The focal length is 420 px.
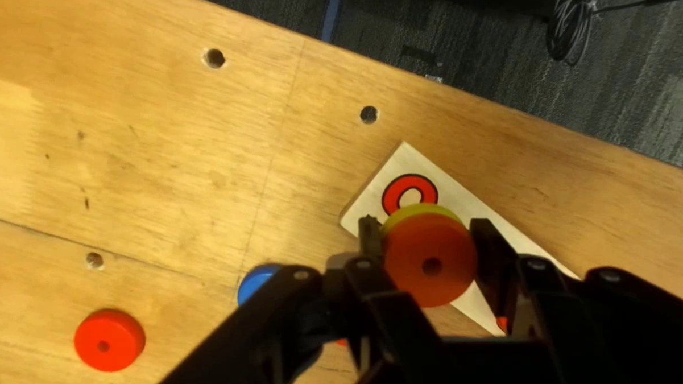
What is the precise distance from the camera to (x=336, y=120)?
0.687 ft

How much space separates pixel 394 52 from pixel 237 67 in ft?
2.896

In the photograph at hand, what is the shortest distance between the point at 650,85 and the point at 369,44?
2.325ft

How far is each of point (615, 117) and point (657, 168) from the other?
101.1cm

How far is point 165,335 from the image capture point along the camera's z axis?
0.249 meters

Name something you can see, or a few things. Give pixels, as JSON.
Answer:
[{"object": "yellow ring", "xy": [420, 210]}, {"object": "orange ring", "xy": [431, 262]}]

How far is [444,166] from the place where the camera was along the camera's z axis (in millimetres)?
214

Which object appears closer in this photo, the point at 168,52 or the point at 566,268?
the point at 168,52

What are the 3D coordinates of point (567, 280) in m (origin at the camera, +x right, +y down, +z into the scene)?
(0.068, 0.027, 0.125)

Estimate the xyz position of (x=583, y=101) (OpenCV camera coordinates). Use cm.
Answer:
(61.2, -22.9, 104.1)

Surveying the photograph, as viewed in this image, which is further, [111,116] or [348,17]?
[348,17]

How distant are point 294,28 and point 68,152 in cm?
87.8

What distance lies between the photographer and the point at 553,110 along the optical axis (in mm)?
1050

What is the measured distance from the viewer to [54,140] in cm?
21.8

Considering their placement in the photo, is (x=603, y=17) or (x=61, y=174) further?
(x=603, y=17)

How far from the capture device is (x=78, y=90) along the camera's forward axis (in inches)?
8.28

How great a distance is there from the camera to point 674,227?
21.9 centimetres

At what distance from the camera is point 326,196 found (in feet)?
0.725
